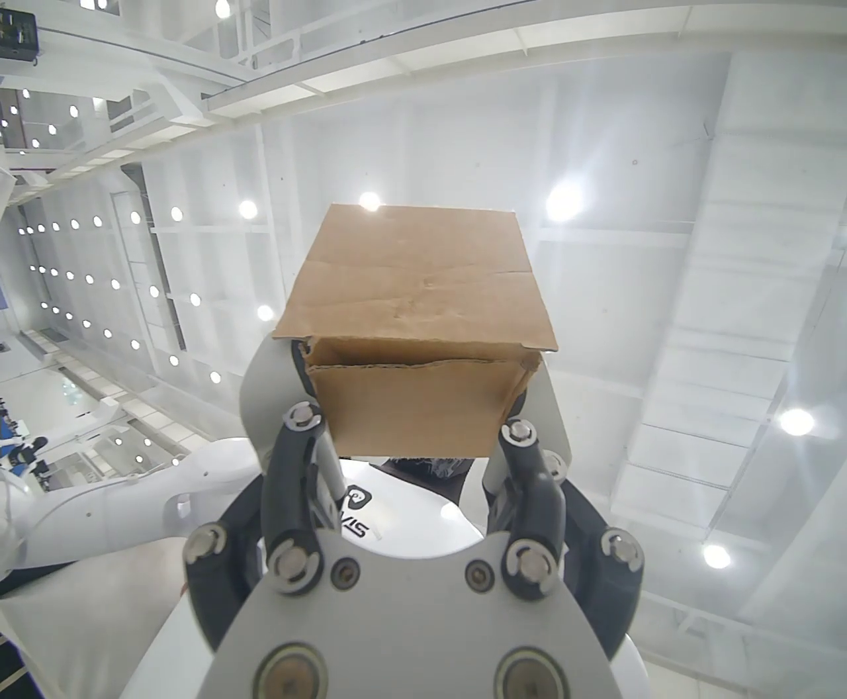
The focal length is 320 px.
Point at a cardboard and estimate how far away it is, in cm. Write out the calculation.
Position in the image: (419, 312)
Opposite edges: (276, 327), (554, 336)
Apparent size = sqrt((554 - 276)^2 + (336 - 327)^2) = 278 px
Real size: about 8.1 cm
Depth = focal length * real size / apparent size = 320 * 8.1 / 278 = 9.3 cm
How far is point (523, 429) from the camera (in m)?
0.086
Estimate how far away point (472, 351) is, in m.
0.092
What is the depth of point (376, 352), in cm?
9.3
